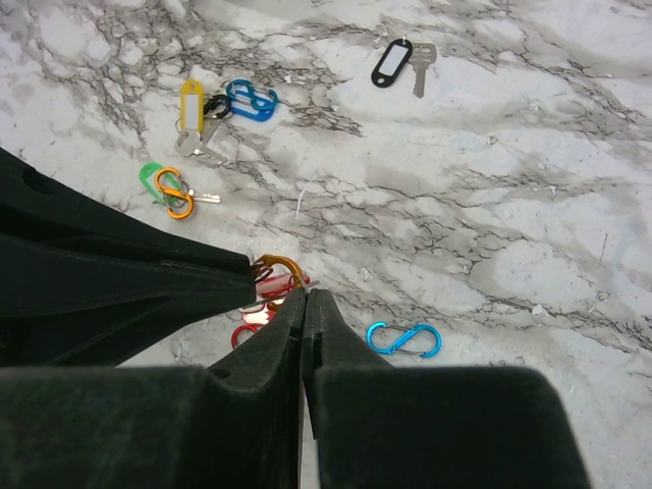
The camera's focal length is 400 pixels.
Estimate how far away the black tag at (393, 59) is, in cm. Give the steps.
True span ~ 4.8 cm
Edges: (377, 85), (406, 39)
Apparent span = sqrt((406 - 377)**2 + (85 - 39)**2) = 54 px
Distance from the camera = focal length * true span / apparent span = 400 * 4.8 / 54 = 35.6 cm
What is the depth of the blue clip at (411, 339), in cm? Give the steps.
True span ~ 5.2 cm
Edges: (366, 335), (441, 342)
Apparent span = sqrt((441 - 366)**2 + (342 - 335)**2) = 75 px
Distance from the camera = focal length * true span / apparent span = 400 * 5.2 / 75 = 27.7 cm
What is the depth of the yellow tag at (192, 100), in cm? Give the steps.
True span ~ 4.2 cm
Edges: (192, 79), (192, 128)
Apparent span = 128 - 79 = 49 px
Distance from the camera = focal length * true span / apparent span = 400 * 4.2 / 49 = 34.3 cm
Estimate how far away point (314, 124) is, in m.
0.34
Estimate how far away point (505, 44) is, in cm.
33.3
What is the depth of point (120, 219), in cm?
12.3
